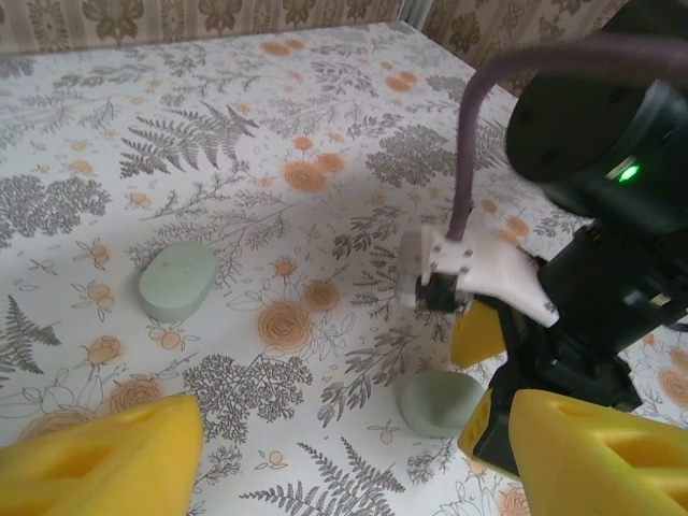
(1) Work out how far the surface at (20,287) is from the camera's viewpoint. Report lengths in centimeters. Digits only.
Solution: 27.1
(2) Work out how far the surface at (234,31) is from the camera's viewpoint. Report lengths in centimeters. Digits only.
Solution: 60.6
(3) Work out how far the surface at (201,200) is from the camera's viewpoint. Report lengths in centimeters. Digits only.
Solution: 36.3
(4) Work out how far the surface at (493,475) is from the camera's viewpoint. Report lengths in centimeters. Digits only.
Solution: 27.9
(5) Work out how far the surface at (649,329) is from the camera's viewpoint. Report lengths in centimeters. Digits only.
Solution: 19.5
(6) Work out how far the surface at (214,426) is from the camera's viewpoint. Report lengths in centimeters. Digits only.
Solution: 25.1
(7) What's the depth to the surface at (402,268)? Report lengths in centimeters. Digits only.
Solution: 20.6
